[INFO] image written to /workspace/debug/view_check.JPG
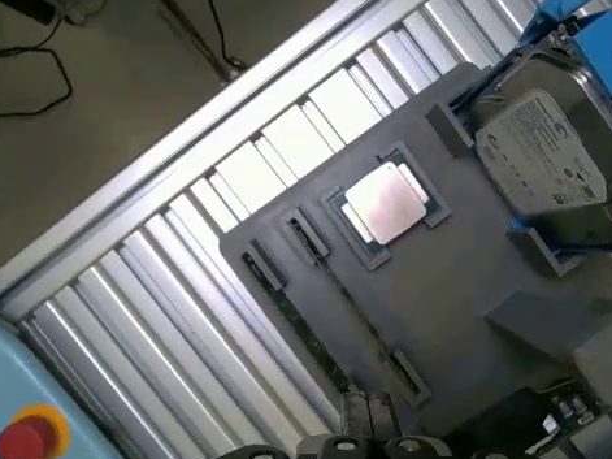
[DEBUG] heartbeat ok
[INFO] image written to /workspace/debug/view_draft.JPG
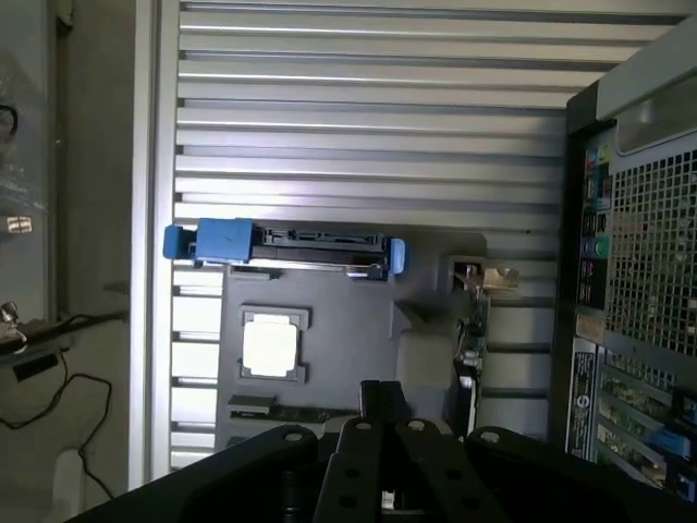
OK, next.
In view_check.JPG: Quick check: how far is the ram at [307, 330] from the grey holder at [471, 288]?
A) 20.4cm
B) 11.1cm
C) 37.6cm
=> B
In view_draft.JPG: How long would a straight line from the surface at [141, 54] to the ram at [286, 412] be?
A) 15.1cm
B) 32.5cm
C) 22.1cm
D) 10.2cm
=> B
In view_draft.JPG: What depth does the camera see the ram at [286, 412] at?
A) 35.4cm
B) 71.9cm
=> A
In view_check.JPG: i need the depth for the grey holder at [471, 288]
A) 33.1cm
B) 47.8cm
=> A
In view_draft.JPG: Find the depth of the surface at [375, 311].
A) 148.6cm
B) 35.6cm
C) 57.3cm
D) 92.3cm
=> B
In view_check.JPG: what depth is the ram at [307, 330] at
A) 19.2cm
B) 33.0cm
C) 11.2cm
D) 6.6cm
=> B
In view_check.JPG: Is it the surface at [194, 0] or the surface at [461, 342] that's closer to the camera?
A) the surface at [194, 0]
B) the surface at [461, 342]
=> B
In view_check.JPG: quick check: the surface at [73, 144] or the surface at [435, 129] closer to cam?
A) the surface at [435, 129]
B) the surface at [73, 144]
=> A
